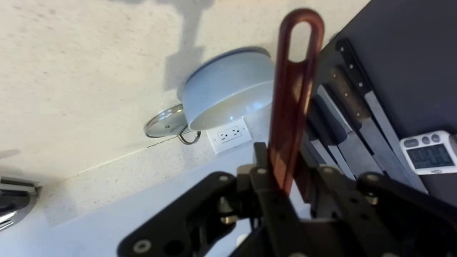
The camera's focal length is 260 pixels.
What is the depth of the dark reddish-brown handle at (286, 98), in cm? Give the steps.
Real span ≈ 1.7 cm
Edges: (273, 96), (308, 103)
Span in pixels = √((308 − 273)² + (103 − 96)²) = 36 px
Distance = focal length × real span / span in pixels = 260 × 1.7 / 36 = 12.3 cm
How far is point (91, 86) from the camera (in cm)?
31.1
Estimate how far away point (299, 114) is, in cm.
12.6
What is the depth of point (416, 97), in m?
0.398
